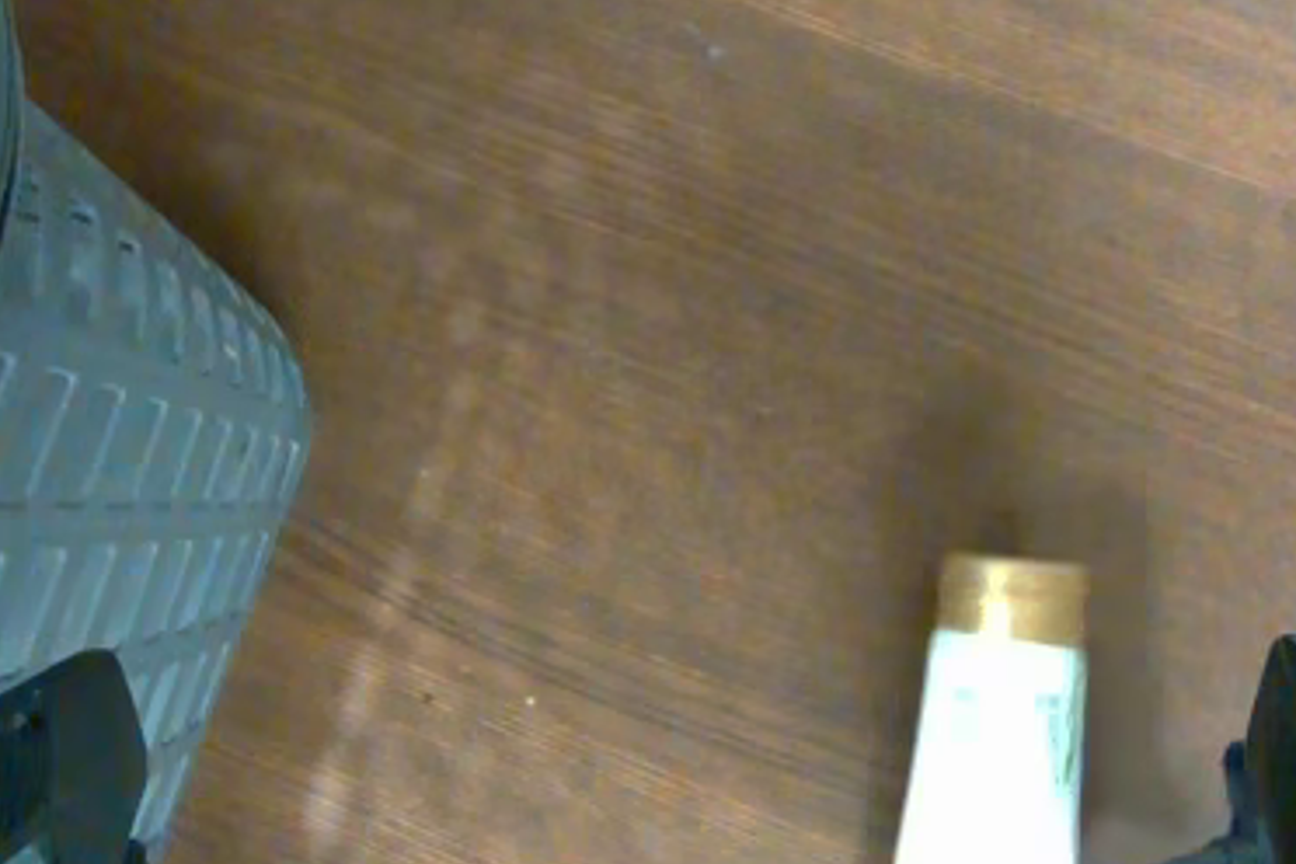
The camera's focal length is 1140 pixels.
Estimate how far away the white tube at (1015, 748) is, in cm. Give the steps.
Actual size ~ 5.2 cm
Opposite edges: (917, 744), (1077, 752)
Size in the image = sqrt((1077 - 917)**2 + (752 - 744)**2) = 160 px
Depth = focal length * actual size / size in the image = 1140 * 5.2 / 160 = 37.0 cm
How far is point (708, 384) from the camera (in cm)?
42.2
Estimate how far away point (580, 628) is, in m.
0.41
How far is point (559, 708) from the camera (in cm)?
40.0
